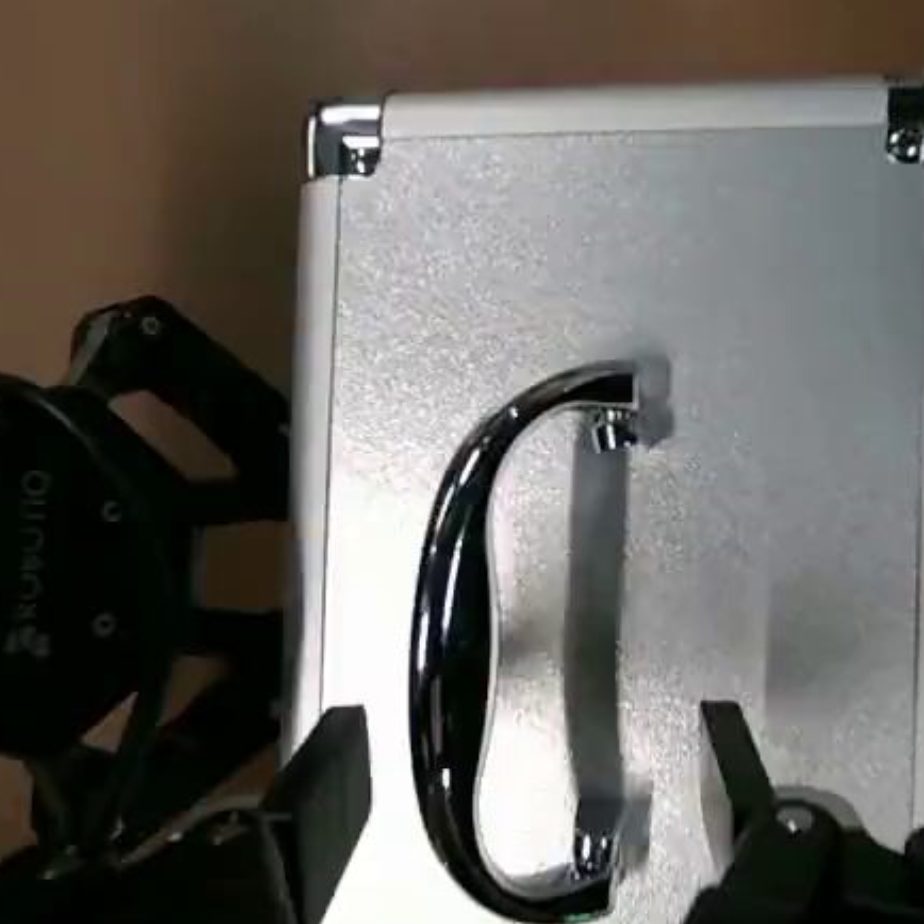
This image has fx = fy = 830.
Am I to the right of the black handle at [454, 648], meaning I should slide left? yes
